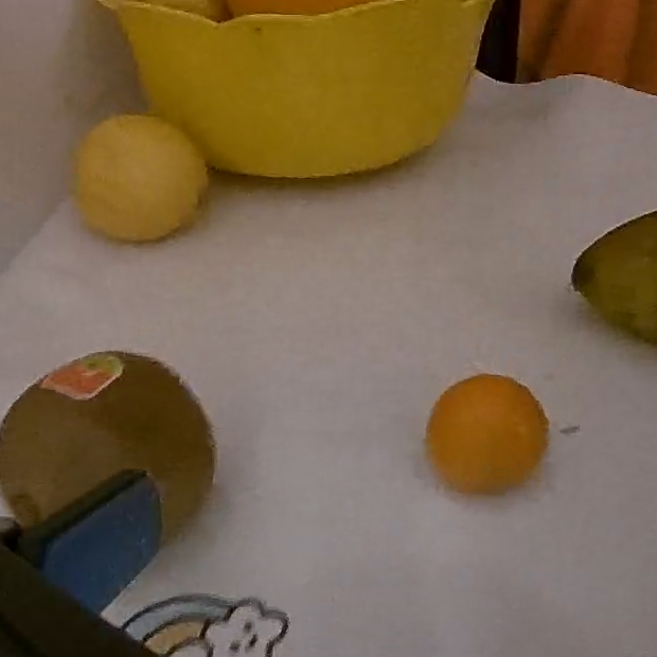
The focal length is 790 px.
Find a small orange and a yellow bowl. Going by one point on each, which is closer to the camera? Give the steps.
Small orange: pixel (489, 430), depth ≈ 21.4 cm
Yellow bowl: pixel (348, 90), depth ≈ 32.6 cm
Comparison: 21.4 < 32.6
Answer: small orange
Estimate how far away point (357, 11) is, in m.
0.29
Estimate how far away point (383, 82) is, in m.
0.33
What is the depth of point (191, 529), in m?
0.21
